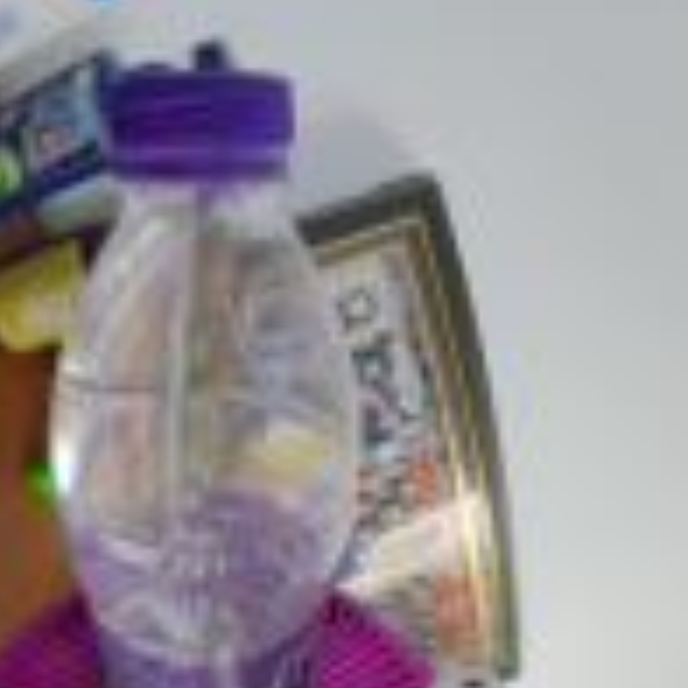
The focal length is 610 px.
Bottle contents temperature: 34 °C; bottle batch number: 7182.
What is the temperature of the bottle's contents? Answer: 34 °C
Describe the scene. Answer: A clear plastic bottle with a purple cap fills much of the view, with magenta ribbed gripper fingers on either side of its lower part. Behind it are a framed picture with a dark and gold border, a blue item and a yellow item. A plain pale surface fills the right side.
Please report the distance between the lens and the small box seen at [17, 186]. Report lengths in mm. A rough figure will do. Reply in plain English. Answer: 342 mm from the camera.
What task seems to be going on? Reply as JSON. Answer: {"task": "gripping or reaching for a clear plastic bottle"}
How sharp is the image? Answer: Blurry and low resolution
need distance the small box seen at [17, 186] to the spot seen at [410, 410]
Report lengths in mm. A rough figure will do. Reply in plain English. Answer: 370 mm or so.
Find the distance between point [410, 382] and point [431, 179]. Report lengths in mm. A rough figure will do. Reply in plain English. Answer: Roughly 176 mm.
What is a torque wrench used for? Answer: It tightens a nut or bolt to a set torque.
